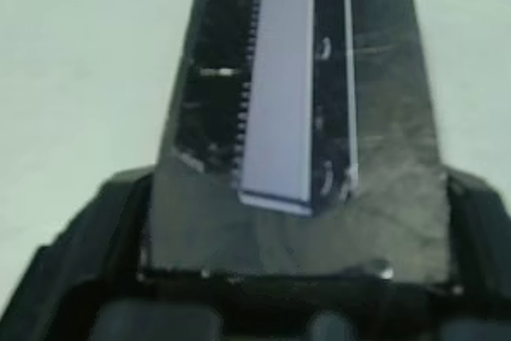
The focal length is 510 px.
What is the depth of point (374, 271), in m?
0.076
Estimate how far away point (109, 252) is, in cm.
7.8
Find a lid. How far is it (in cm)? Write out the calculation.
Pixel: (295, 81)
Edges: (174, 94), (430, 104)
Apparent size = sqrt((430 - 174)^2 + (104 - 94)^2) = 256 px
Real size ≈ 4.9 cm
Distance = focal length * real size / apparent size = 510 * 4.9 / 256 = 9.8 cm
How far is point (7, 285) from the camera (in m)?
0.106
